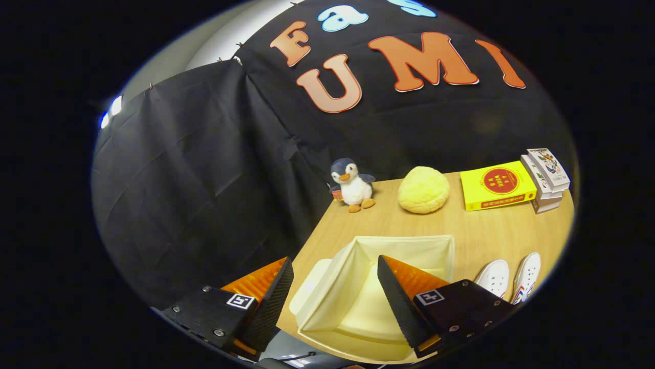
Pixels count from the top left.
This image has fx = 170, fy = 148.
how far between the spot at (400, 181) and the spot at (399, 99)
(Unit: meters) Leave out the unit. 0.432
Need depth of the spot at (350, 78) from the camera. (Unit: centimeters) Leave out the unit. 60.0
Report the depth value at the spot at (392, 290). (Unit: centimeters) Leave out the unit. 9.4
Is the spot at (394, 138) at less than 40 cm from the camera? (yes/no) no
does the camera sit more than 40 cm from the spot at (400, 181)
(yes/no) yes
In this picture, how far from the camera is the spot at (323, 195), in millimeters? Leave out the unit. 1137
